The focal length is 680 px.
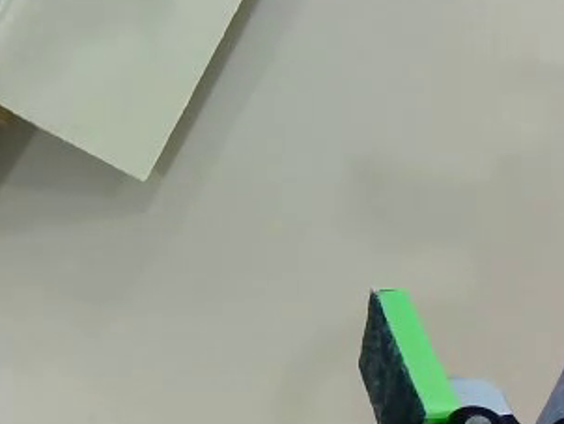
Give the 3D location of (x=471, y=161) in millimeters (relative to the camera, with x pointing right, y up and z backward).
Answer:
(131, 33, -453)

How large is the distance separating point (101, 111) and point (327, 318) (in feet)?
0.639

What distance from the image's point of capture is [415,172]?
0.449m

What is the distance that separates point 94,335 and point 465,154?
0.907 feet

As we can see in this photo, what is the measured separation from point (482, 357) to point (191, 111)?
25.9 centimetres

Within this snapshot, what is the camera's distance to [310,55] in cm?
44.7

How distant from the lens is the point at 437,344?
444 millimetres

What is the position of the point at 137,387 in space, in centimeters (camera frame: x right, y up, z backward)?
(-9.3, -11.6, -42.7)

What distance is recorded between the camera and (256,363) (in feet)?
1.424

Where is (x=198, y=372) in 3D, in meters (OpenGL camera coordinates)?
(-0.053, -0.105, -0.430)

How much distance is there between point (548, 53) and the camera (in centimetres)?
46.2

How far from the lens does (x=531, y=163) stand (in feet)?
1.498

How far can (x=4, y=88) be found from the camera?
0.341 metres

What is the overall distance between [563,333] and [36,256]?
1.205 ft

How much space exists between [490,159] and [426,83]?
2.72 inches

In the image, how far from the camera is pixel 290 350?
0.436 m

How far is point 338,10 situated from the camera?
450 millimetres

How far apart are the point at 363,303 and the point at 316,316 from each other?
0.105 ft
